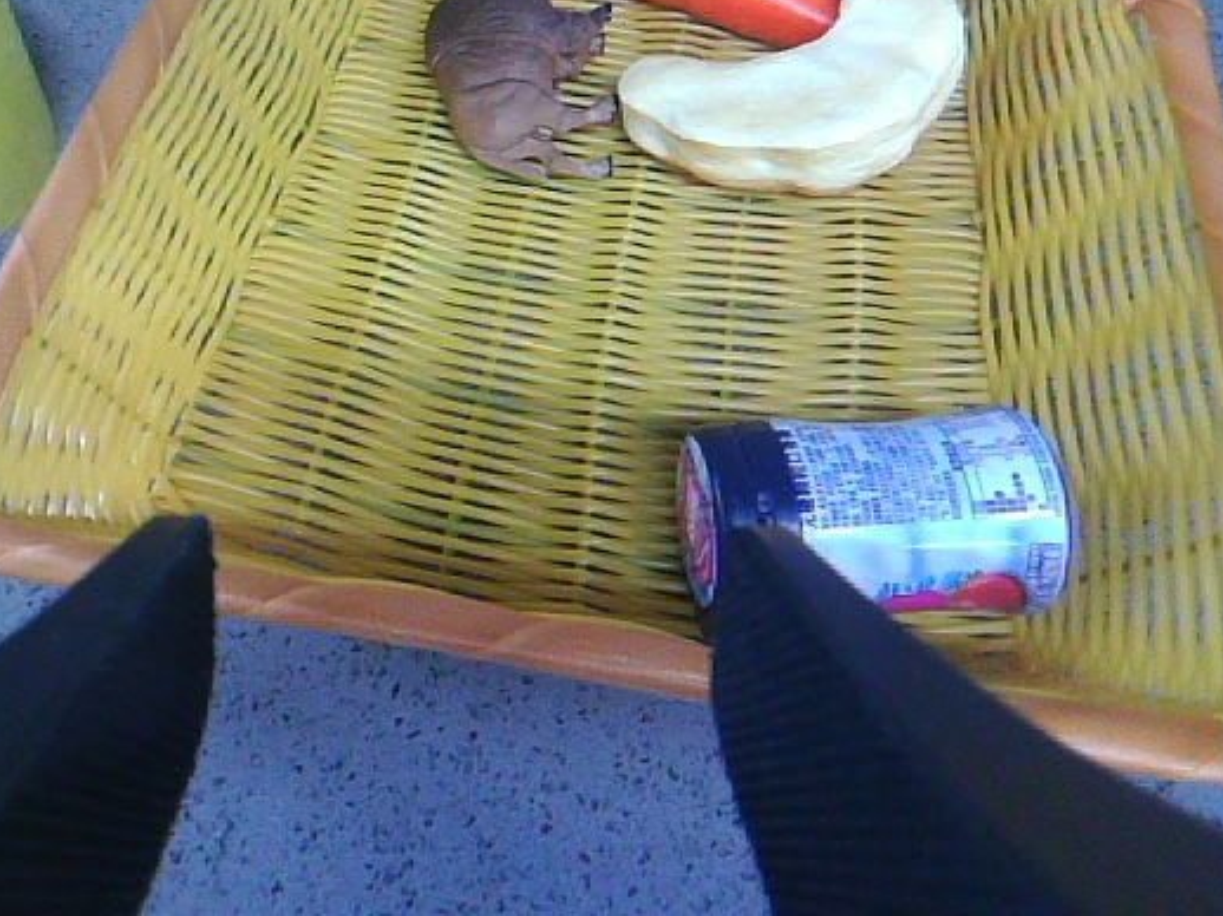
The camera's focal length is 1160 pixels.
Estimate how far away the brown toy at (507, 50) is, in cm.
38.4
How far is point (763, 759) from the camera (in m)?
0.10
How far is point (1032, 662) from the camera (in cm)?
27.0
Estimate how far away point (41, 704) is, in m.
0.08
